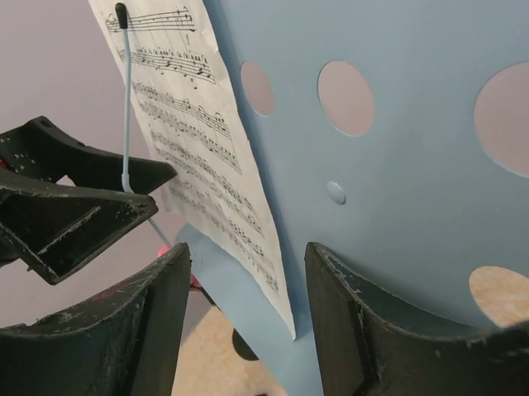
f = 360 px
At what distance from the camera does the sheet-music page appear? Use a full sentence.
The camera is separated from the sheet-music page by 193 millimeters.
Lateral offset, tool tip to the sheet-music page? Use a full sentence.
Centering the tool tip on the sheet-music page calls for a sideways translation of 36 millimeters to the left.
